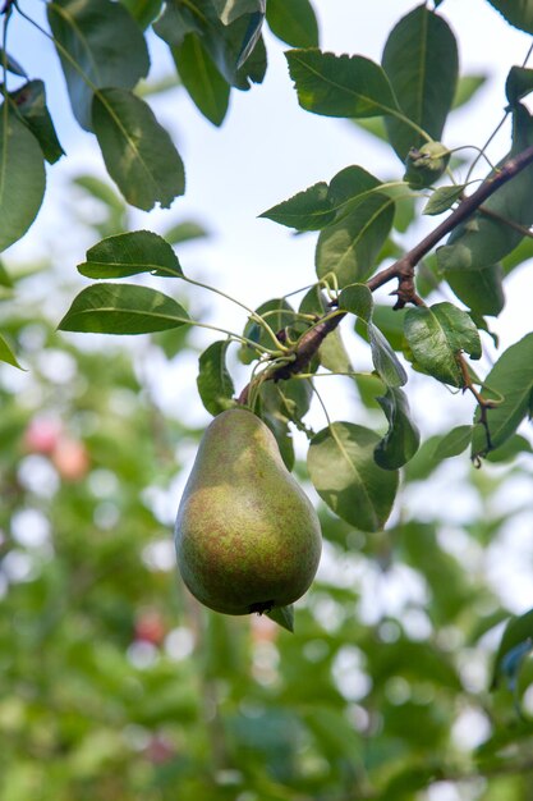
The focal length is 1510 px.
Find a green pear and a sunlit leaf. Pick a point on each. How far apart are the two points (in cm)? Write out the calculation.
Green pear: pixel (244, 521), depth ≈ 67.8 cm
Sunlit leaf: pixel (123, 311), depth ≈ 72.6 cm
Offset in the image plane ≈ 11.4 cm
Depth offset = 72.6 - 67.8 = 4.8 cm
Distance = √(offset in the image plane² + depth offset²) = √(11.4² + 4.8²) = 12.4 cm
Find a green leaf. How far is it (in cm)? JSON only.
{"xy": [421, 77], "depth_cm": 82.9}
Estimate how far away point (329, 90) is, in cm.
76.5
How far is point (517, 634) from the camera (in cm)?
86.8
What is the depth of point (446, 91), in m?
0.829
